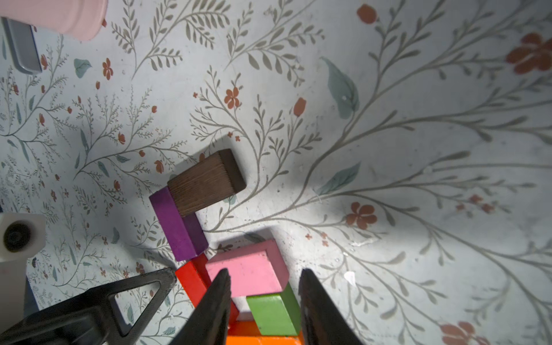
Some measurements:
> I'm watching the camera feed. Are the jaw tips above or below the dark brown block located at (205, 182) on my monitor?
below
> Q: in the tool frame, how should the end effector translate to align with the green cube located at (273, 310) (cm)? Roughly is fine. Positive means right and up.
(0, -5)
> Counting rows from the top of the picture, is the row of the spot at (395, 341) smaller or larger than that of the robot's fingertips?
larger
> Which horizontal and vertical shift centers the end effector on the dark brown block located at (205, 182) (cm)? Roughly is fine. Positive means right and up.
(-4, 2)
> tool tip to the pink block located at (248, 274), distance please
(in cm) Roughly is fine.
4
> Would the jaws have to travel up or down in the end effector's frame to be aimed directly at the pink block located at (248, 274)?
down
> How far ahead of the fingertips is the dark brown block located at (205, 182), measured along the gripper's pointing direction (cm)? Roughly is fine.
5
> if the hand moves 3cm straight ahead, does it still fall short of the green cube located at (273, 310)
no
